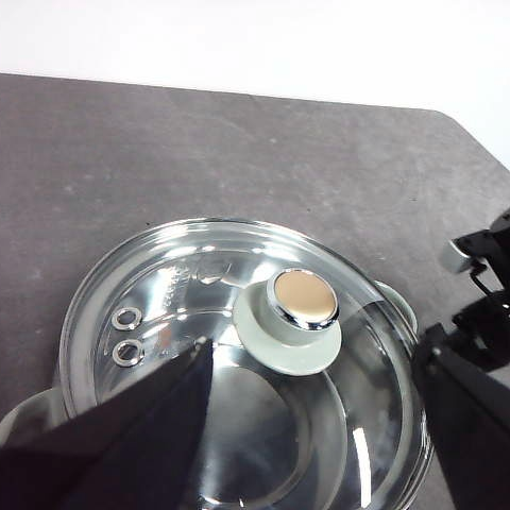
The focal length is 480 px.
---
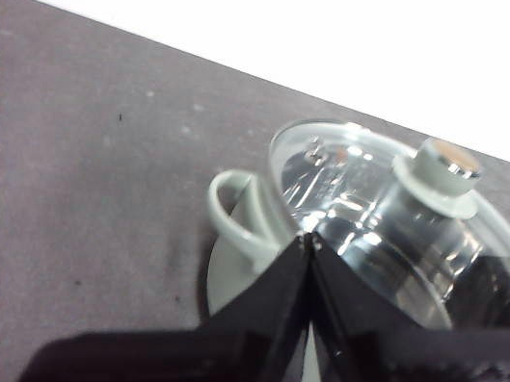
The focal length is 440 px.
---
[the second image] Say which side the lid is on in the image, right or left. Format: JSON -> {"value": "right"}
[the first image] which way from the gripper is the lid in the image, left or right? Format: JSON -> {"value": "right"}
